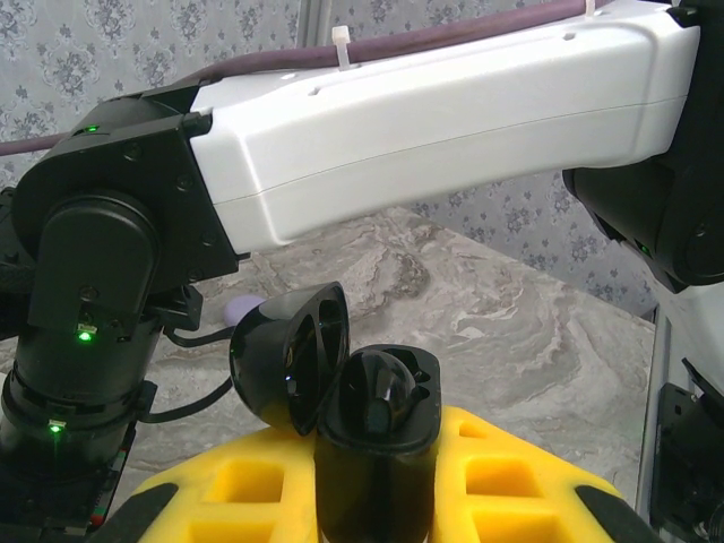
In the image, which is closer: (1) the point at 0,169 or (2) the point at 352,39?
(1) the point at 0,169

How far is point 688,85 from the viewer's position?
0.159m

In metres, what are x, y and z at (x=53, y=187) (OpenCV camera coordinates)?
(-0.100, -0.027, 0.140)

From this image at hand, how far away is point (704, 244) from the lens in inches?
7.62

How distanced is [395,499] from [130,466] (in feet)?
1.102

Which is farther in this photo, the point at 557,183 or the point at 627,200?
the point at 557,183

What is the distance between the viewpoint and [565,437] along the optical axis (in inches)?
16.90

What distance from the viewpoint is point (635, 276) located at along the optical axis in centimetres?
69.7

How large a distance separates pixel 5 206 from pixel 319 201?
5.21 inches

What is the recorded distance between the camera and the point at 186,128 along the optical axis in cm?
14.2

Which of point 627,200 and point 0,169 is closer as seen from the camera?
point 627,200

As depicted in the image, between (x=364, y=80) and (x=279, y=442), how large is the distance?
12.5 cm

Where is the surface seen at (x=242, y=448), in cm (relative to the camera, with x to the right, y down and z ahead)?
(-2.0, 2.8, 6.9)

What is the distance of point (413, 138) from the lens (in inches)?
6.38

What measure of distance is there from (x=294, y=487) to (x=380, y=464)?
12 millimetres

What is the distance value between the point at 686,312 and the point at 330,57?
0.249 m

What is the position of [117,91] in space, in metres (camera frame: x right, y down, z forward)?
(-0.340, -0.246, 0.597)

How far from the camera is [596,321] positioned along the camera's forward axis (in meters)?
0.609

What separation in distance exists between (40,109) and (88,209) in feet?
1.745

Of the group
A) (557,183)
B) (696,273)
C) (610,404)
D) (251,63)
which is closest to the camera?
(251,63)

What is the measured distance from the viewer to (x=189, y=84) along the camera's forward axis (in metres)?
0.179

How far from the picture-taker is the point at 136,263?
14.8 cm

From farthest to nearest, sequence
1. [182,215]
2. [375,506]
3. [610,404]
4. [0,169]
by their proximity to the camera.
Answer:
[0,169]
[610,404]
[182,215]
[375,506]
